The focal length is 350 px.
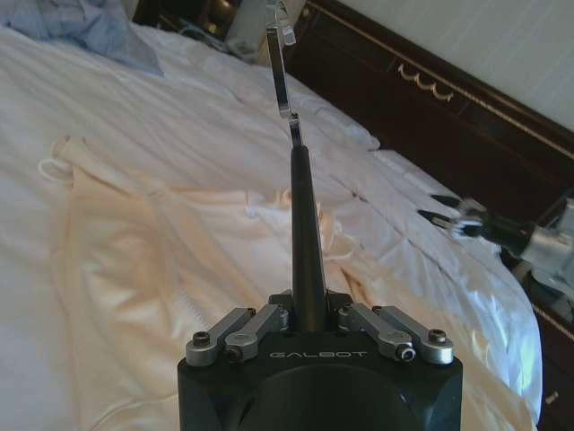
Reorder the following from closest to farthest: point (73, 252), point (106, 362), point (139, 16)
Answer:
point (106, 362), point (73, 252), point (139, 16)

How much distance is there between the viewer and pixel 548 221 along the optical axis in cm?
169.0

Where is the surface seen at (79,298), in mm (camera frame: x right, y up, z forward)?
(-171, -64, 286)

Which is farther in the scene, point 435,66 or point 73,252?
point 435,66

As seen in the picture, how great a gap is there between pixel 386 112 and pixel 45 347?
6.844 ft

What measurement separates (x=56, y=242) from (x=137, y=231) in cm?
7.5

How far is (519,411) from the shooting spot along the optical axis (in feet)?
1.734

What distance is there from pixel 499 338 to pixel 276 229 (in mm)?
625

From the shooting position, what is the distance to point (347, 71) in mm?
2163

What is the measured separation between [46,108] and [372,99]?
188.8 centimetres

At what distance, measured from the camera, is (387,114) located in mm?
2060

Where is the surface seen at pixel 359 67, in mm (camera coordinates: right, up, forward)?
(421, 918, 2121)

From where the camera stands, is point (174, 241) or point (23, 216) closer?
point (23, 216)

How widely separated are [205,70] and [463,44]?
1.376 metres

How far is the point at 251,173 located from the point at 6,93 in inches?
16.59

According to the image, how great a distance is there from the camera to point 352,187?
107.4cm

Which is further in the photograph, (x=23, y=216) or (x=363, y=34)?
(x=363, y=34)

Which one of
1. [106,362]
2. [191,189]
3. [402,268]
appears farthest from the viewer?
[402,268]

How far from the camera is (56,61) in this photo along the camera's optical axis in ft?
2.218

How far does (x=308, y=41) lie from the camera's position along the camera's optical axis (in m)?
2.281

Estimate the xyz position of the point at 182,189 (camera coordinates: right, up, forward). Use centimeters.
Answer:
(-15.3, 4.4, 50.8)

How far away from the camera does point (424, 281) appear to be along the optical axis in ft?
2.656

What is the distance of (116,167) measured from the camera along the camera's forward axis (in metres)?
0.465
